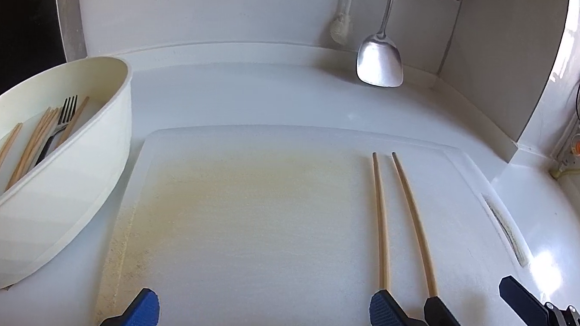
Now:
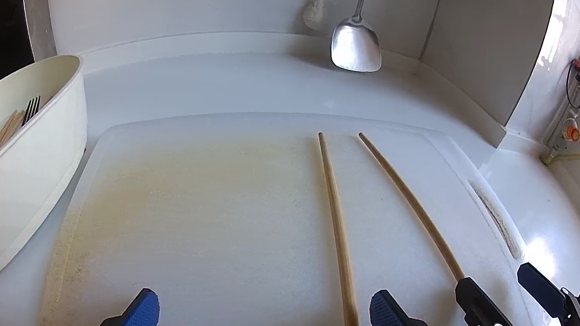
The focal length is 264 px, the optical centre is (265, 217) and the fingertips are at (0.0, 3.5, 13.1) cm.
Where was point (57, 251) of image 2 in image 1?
[112, 248]
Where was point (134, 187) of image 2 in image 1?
[188, 191]
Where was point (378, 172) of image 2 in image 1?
[397, 186]
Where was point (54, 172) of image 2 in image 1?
[106, 172]
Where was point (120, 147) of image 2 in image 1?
[167, 152]
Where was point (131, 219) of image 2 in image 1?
[188, 221]
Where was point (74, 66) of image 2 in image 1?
[123, 70]
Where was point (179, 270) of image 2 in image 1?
[235, 270]
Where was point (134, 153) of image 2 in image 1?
[184, 159]
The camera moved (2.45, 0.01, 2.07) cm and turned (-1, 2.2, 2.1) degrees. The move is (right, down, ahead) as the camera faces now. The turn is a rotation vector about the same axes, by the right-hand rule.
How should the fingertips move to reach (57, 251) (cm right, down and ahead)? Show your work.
Same point in image 1: (112, 248)
Lens distortion: too large to triangulate
Depth ≈ 12.4 cm
Right of the camera ≈ -12.7 cm
Down from the camera ≈ 2.1 cm
From the fingertips = (right, down, depth) - fingertips = (-12.7, 2.1, 12.4) - (0.0, 3.5, 13.1) = (-12.7, -1.4, -0.7) cm
Would the fingertips close on that exact spot? no
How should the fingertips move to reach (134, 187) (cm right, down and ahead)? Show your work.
Same point in image 1: (188, 191)
Lens distortion: too large to triangulate
Depth ≈ 16.1 cm
Right of the camera ≈ -8.8 cm
Down from the camera ≈ -2.0 cm
From the fingertips = (right, down, depth) - fingertips = (-8.8, -2.0, 16.1) - (0.0, 3.5, 13.1) = (-8.8, -5.5, 3.0) cm
Would the fingertips close on that exact spot? no
